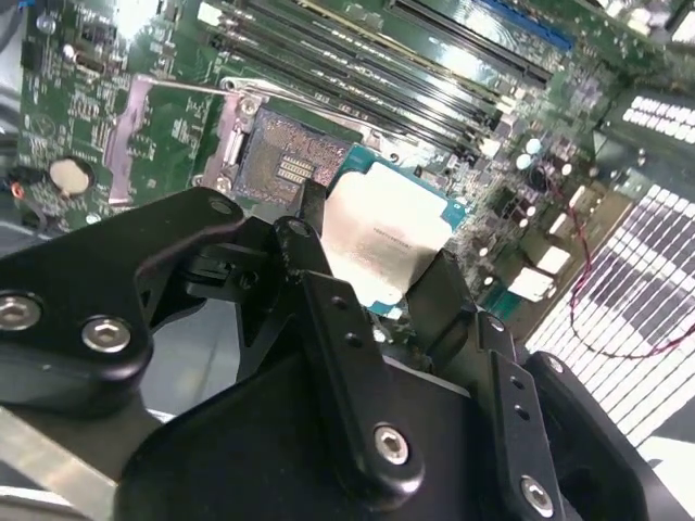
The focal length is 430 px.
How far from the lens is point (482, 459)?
0.247ft

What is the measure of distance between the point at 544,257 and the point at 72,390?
241 millimetres

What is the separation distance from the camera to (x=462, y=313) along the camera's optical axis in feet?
0.41

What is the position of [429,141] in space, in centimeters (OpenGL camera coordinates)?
(4.6, 6.4, -23.7)

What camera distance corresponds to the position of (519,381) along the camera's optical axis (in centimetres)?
9.5

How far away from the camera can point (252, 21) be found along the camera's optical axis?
20.3cm

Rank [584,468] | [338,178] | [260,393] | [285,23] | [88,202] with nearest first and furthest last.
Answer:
[260,393] → [584,468] → [338,178] → [285,23] → [88,202]

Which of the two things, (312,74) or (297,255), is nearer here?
(297,255)

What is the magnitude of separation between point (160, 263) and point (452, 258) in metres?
0.10

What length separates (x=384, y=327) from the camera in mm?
279

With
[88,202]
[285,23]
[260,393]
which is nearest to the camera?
[260,393]

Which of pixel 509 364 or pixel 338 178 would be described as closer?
pixel 509 364

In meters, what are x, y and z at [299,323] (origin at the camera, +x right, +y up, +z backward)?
(-0.009, -0.013, -0.085)

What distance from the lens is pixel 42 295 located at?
6.1cm

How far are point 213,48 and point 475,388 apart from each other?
0.655ft

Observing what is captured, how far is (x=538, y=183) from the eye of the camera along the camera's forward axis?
0.25 m

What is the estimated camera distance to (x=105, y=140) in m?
0.23

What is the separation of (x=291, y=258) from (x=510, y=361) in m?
0.06

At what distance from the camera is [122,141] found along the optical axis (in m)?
0.18

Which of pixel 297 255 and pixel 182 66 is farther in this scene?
pixel 182 66

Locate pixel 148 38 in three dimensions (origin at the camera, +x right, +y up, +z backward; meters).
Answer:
(-0.097, 0.108, -0.209)

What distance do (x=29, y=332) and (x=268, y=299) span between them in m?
0.05
